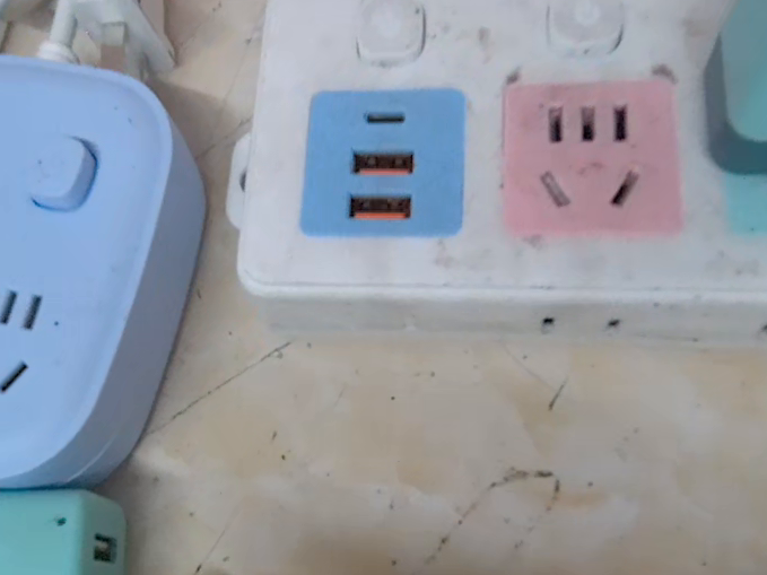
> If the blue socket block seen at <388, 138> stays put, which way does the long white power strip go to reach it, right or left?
left
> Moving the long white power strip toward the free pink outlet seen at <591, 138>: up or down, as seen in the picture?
up
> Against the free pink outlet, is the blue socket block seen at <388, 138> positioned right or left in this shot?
left
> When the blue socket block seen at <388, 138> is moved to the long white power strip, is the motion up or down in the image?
down
